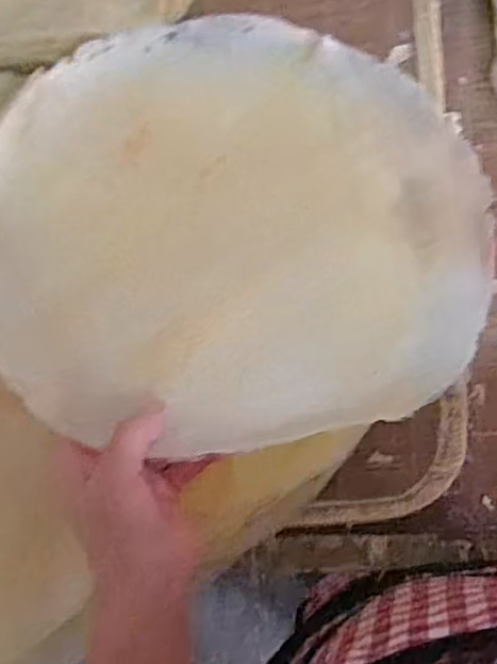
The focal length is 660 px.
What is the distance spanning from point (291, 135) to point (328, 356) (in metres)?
0.182

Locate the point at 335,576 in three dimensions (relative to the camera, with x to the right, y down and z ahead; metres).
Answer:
(0.064, 0.174, 0.466)

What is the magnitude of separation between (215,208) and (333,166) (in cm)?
9.5

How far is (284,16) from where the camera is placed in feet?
1.774

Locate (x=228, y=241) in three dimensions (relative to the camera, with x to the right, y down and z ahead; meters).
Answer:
(-0.010, -0.062, 0.471)

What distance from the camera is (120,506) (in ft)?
1.156

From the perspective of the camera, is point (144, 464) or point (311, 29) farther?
point (311, 29)

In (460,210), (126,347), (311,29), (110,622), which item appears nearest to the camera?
(110,622)

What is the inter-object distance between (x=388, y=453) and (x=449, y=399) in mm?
57

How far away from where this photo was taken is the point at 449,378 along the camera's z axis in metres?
0.421

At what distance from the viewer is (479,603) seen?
340 mm

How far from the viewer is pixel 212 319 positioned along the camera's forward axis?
43.8 cm

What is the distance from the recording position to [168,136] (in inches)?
20.13

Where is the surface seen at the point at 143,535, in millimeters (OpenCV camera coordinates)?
(-51, 104, 354)

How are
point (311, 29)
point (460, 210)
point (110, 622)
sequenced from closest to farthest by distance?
point (110, 622)
point (460, 210)
point (311, 29)

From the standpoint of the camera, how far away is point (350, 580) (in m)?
0.464

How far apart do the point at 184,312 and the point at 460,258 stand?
7.65 inches

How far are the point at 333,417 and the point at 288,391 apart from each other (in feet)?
0.106

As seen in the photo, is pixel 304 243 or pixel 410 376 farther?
pixel 304 243

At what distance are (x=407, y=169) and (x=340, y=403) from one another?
0.193 metres

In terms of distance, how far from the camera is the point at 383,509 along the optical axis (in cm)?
44.8

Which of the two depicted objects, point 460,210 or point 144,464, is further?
point 460,210

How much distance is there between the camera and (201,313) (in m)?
0.439
